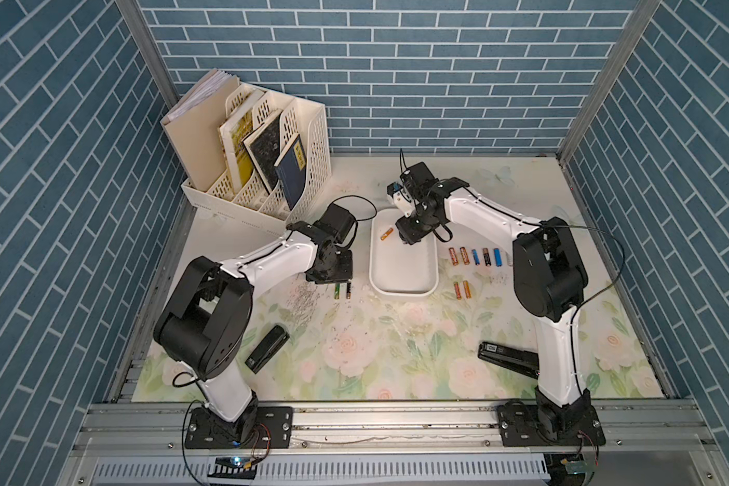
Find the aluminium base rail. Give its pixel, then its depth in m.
(124, 430), 0.763 m
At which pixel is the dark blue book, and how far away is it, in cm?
(291, 171), 99.6 cm
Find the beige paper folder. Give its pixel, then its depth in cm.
(191, 125), 90.4 cm
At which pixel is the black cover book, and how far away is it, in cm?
(261, 147), 99.3 cm
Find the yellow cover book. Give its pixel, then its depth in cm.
(232, 133), 91.6 cm
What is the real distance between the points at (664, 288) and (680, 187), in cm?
23.1
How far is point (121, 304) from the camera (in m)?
0.875
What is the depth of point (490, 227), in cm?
62.5
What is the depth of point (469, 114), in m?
1.152
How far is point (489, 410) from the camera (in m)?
0.787
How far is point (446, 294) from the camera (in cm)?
93.5
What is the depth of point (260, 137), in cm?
98.4
